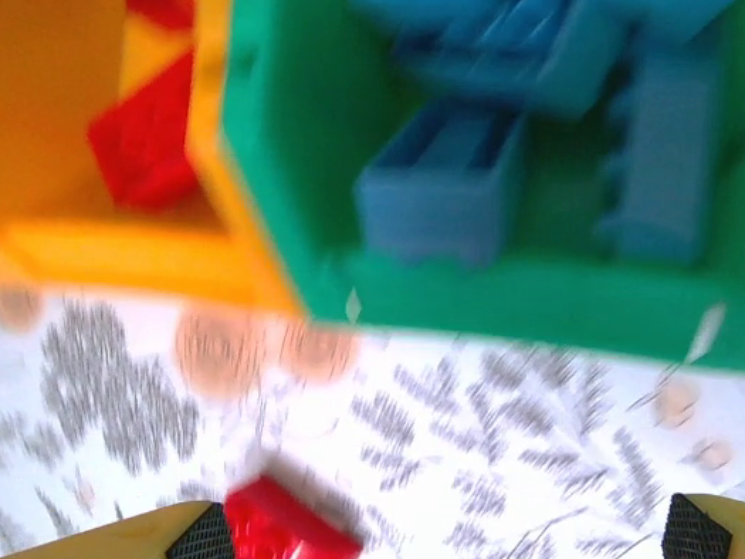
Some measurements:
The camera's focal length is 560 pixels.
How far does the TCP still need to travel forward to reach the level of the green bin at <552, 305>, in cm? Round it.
about 5 cm

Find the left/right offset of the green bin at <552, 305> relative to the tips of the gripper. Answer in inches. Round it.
right 1 in

